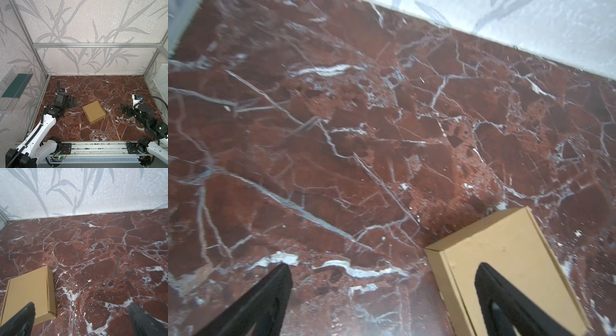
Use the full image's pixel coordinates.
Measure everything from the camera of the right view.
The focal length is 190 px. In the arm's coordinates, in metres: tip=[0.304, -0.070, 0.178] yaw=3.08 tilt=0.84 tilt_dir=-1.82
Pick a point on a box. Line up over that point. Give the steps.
Box: pixel (508, 262)
Going straight down, the gripper lands at: (355, 255)
Gap right in the picture ≈ 0.191 m
Gap up in the picture ≈ -0.009 m
Picture right, in the arm's axes = (cos(yaw), sin(yaw)) = (cos(3.08), sin(3.08)) = (-0.998, 0.062)
Picture up, in the arm's axes = (-sin(yaw), cos(yaw)) = (-0.062, -0.998)
Move = gap right * picture right + gap up * picture up = 0.191 * (-0.998, 0.062) + (-0.009) * (-0.062, -0.998) = (-0.190, 0.021) m
New position = tip + move = (0.304, -0.070) + (-0.190, 0.021) = (0.114, -0.049) m
Distance to move = sqrt((-0.190)^2 + 0.021^2) = 0.191 m
Lined up before the move (within 0.02 m)? 0.191 >= 0.02, so no
